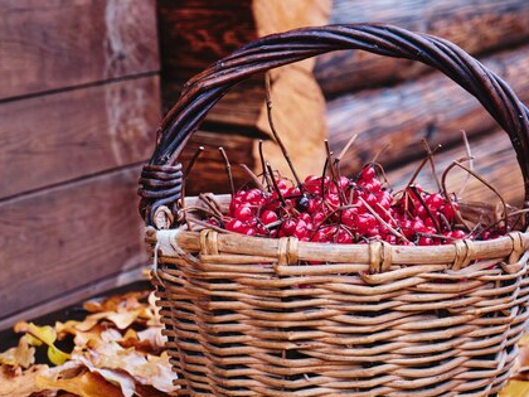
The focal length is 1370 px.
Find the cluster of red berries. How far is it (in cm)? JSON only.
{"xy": [346, 213], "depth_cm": 80.8}
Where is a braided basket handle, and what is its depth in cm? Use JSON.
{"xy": [377, 43], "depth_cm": 77.7}
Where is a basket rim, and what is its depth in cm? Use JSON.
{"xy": [346, 252], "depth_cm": 74.4}
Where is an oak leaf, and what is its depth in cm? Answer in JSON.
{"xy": [102, 392], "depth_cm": 92.8}
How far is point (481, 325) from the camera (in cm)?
78.0
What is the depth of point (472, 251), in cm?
75.1
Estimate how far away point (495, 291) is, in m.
0.77
